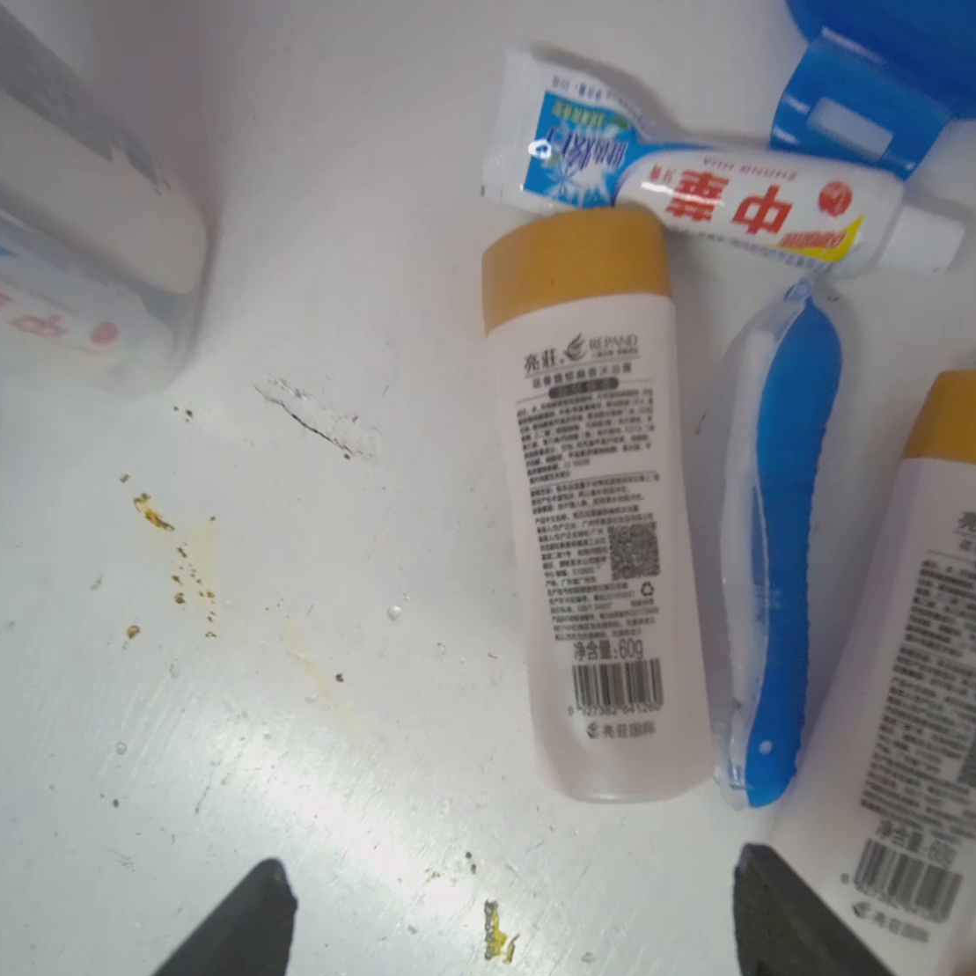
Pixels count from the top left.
Looking at the white bottle at pixel x=581, y=320, how wide is it (metres)? Format: JSON -> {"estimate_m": 0.038}
How far off is the white bottle at pixel x=581, y=320 from whoever took this picture (metres)? Format: JSON -> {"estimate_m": 0.127}
